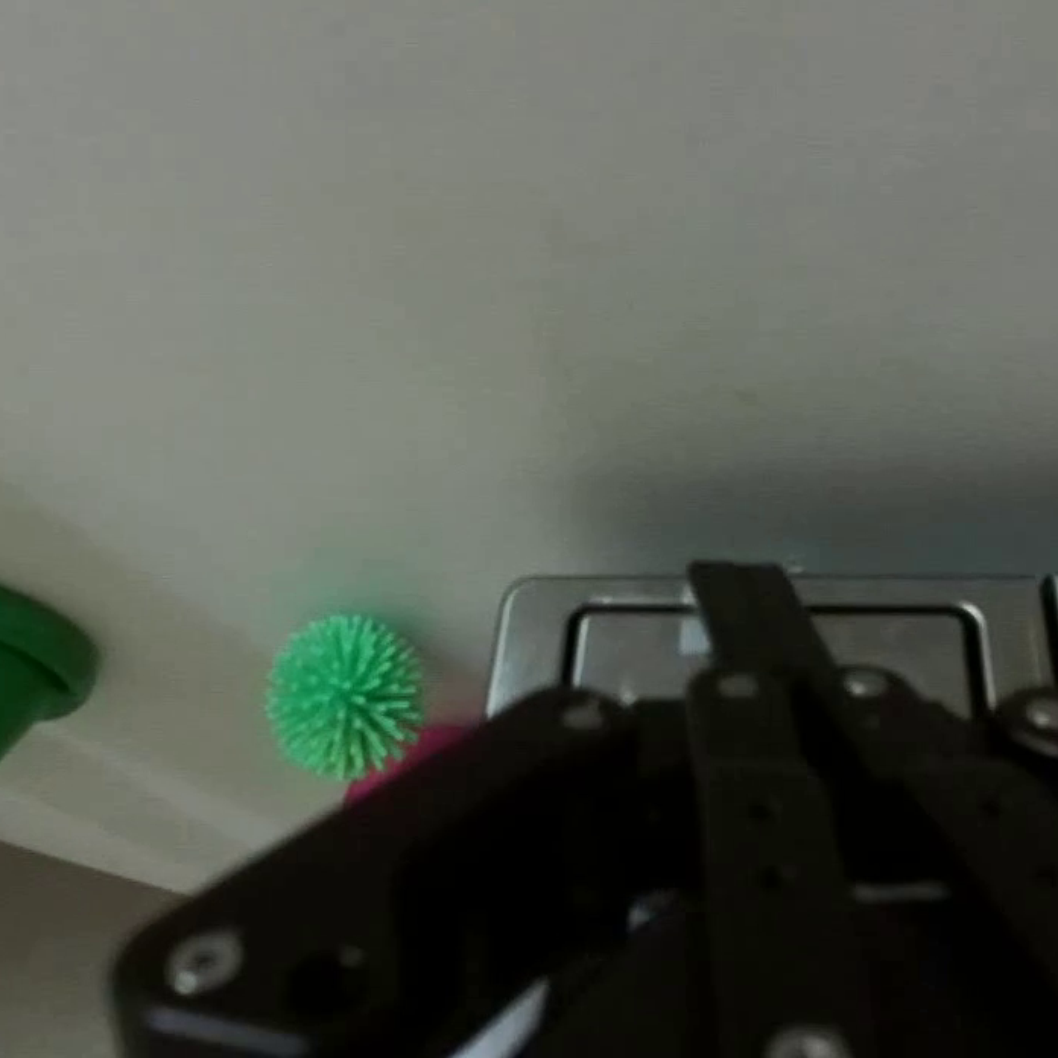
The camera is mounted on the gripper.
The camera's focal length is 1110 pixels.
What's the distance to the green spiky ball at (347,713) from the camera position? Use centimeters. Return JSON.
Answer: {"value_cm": 25.7}
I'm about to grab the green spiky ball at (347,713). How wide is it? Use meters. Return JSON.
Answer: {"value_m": 0.036}
